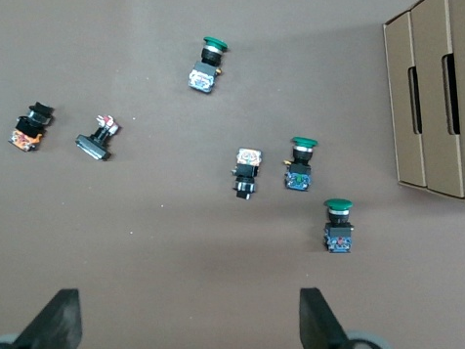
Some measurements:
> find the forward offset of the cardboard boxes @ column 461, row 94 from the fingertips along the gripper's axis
Roughly 24.6 cm
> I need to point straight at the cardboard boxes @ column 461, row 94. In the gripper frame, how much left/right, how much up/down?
Right: 27.7 cm, up: 10.6 cm
